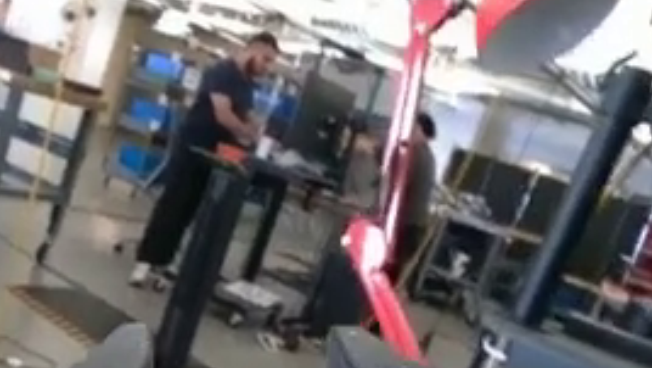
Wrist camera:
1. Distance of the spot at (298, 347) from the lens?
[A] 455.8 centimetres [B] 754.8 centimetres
A
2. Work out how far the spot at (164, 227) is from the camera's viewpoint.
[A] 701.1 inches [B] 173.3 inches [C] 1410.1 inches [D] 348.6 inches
B
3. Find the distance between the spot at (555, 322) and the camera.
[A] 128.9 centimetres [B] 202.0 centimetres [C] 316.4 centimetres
A
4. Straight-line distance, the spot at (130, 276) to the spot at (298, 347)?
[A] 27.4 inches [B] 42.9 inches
B
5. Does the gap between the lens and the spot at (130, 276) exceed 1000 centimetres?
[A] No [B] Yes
A
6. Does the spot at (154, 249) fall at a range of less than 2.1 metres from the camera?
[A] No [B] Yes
A
